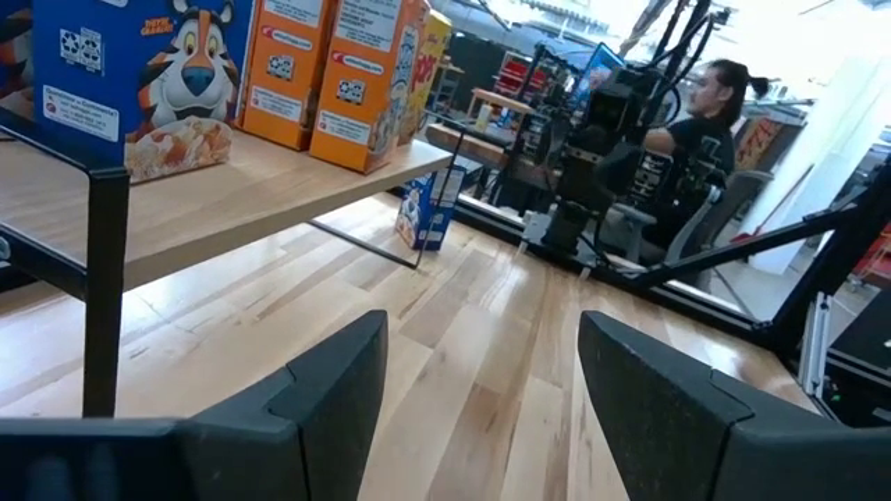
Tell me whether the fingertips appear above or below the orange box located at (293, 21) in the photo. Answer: below
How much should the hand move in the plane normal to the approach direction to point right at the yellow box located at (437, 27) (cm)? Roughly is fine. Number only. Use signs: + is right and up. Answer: [-2, 11]
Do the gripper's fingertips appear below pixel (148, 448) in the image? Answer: no
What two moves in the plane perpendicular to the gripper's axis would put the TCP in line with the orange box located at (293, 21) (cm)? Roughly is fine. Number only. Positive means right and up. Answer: [-11, 10]
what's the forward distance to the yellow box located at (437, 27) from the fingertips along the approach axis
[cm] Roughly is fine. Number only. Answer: 35
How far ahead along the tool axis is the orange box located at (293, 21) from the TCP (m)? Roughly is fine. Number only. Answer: 0.21
